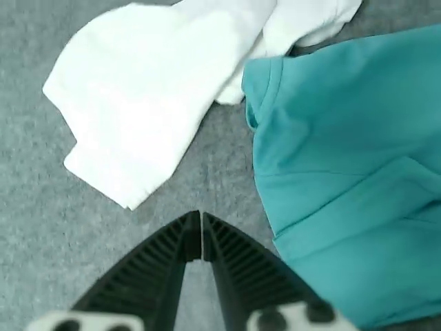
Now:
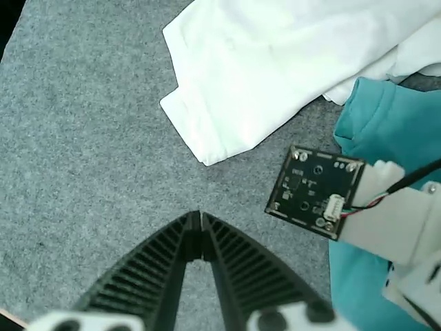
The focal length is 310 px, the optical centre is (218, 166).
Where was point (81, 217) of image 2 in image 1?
[29, 307]
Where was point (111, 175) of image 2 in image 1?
[44, 253]
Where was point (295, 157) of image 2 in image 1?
moved
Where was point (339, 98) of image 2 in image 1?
[233, 97]
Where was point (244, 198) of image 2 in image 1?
hidden
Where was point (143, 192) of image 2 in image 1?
[82, 257]
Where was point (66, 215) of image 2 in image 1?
[14, 310]
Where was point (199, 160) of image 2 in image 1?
[123, 206]
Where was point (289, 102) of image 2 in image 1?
[187, 119]
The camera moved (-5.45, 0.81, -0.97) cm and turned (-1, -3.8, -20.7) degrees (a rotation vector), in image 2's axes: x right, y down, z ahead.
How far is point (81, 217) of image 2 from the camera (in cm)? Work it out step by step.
In image 1: (29, 307)
Lens distortion: small
Corrected for the turn = (29, 307) rotated by (1, 3.8, 20.7) degrees = (22, 226)
Disparity in x = 22 − 81 = -59 px
Pixels from centre = 22 − 218 = -196 px
Depth = (focal length × move right − pixels from centre × move ahead) ÷ disparity = (310 × (-5.45) − (-196) × (-0.97)) ÷ (-59) = (-1689.5 − 190.12) ÷ (-59) = -1879.62 ÷ (-59) = 31.9 cm
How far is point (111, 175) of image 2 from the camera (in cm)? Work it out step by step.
In image 1: (44, 253)
Lens distortion: small
Corrected for the turn = (44, 253) rotated by (1, 3.8, 20.7) degrees = (53, 183)
Disparity in x = 53 − 111 = -58 px
Pixels from centre = 53 − 218 = -165 px
Depth = (focal length × move right − pixels from centre × move ahead) ÷ disparity = (310 × (-5.45) − (-165) × (-0.97)) ÷ (-58) = (-1689.5 − 160.05) ÷ (-58) = -1849.55 ÷ (-58) = 31.9 cm
